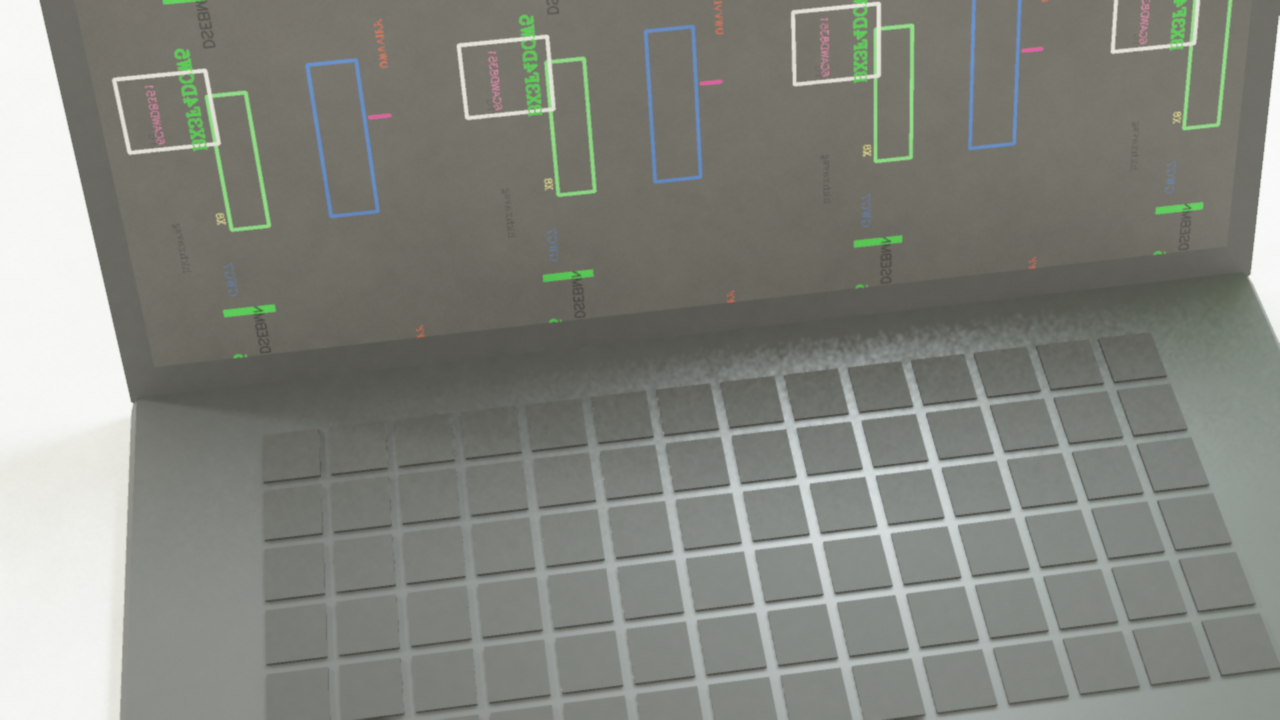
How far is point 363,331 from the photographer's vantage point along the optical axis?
51.5 centimetres

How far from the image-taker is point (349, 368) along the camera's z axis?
0.520m

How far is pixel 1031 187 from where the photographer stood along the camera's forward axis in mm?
520

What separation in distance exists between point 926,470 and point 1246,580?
9.0cm

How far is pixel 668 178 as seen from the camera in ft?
1.655

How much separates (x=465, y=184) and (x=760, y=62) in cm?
8.9

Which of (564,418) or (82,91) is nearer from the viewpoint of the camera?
(82,91)

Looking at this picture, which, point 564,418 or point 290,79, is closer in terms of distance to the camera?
point 290,79

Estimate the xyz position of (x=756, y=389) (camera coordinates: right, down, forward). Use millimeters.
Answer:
(34, 9, 516)

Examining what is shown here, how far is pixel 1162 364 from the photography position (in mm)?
521

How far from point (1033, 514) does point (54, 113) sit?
13.79 inches

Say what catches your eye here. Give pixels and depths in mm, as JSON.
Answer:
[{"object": "laptop", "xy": [687, 356], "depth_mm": 524}]

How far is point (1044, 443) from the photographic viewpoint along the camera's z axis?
50.5cm

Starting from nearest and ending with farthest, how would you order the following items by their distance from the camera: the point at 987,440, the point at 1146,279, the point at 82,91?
the point at 82,91
the point at 987,440
the point at 1146,279

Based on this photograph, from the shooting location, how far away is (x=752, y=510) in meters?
0.492

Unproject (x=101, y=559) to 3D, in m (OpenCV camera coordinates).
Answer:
(-0.152, 0.056, 0.498)

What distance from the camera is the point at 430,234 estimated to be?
1.652 ft

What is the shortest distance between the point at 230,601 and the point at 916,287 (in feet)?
0.718
